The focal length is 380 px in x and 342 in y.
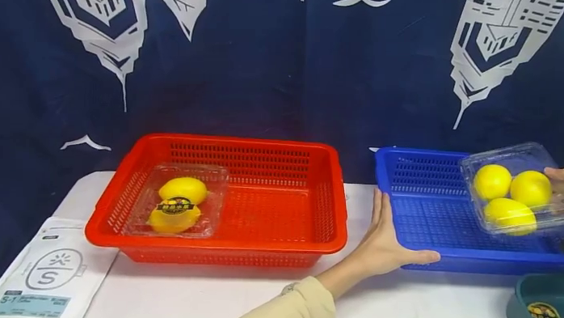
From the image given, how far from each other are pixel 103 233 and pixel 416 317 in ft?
1.496

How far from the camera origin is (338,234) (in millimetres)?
536

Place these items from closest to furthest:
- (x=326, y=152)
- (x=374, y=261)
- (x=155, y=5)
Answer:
1. (x=374, y=261)
2. (x=155, y=5)
3. (x=326, y=152)

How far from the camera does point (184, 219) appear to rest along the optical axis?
0.609m

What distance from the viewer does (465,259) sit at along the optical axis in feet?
2.023

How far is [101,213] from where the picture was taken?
555 millimetres

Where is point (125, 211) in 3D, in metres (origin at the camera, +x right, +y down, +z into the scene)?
(-0.232, 0.087, 0.604)

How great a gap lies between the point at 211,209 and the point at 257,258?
0.119m

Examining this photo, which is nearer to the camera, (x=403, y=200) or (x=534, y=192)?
(x=534, y=192)

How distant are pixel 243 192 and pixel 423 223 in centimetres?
34.3

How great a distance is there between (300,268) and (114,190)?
303mm

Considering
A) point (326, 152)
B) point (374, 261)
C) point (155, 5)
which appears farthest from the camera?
point (326, 152)

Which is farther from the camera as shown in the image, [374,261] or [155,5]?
[155,5]

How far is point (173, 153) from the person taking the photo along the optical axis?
72.1cm

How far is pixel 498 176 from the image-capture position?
0.575 m

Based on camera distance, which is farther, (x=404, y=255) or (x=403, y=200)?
(x=403, y=200)

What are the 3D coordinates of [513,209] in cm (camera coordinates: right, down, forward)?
(32.6, 7.9, 51.1)

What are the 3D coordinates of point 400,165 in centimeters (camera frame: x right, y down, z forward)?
(23.1, 1.4, 72.7)

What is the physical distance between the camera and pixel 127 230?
1.942 feet

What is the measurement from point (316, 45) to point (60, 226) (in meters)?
0.518

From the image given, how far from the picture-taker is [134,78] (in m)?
0.630

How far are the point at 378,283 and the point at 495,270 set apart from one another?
8.10 inches

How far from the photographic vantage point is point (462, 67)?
0.584 meters
